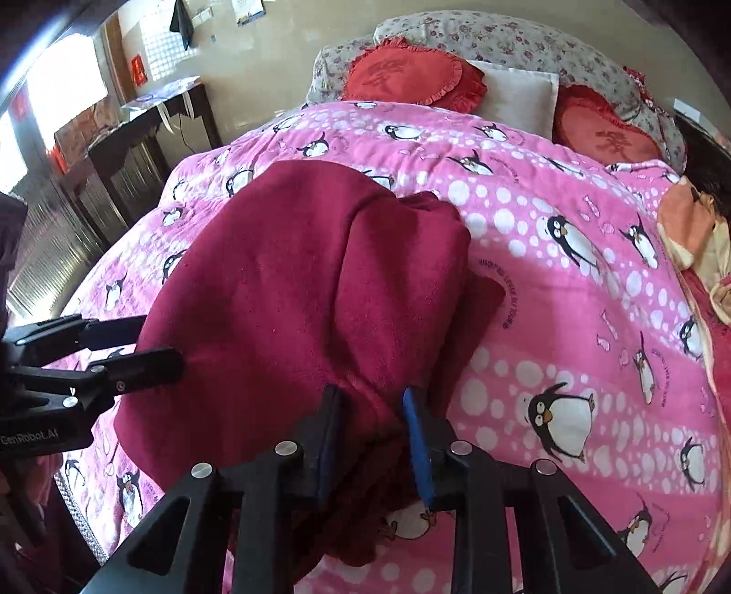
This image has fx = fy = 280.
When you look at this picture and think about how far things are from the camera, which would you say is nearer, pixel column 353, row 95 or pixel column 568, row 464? pixel column 568, row 464
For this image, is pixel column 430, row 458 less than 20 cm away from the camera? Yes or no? yes
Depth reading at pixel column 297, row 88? 98.3 cm
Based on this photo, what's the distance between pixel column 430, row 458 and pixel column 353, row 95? 83.1 cm
